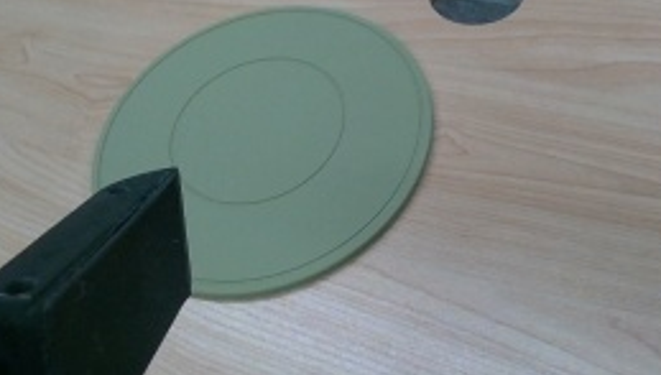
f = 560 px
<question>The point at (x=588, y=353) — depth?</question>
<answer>Roughly 184 mm</answer>
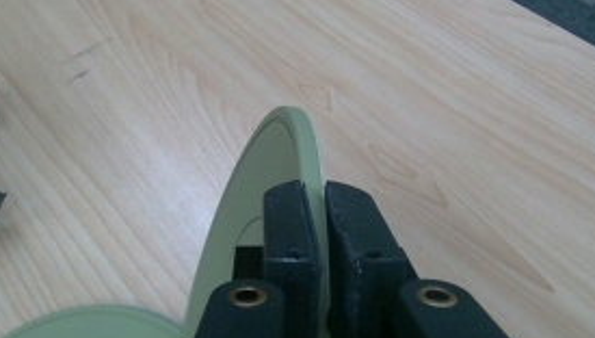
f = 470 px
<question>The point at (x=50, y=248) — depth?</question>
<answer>Roughly 268 mm</answer>
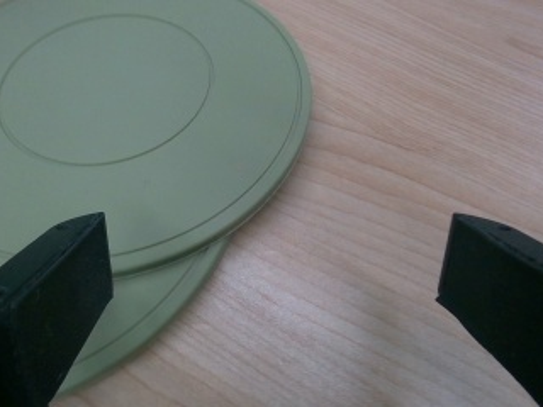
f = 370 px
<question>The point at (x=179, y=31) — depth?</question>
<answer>Roughly 158 mm</answer>
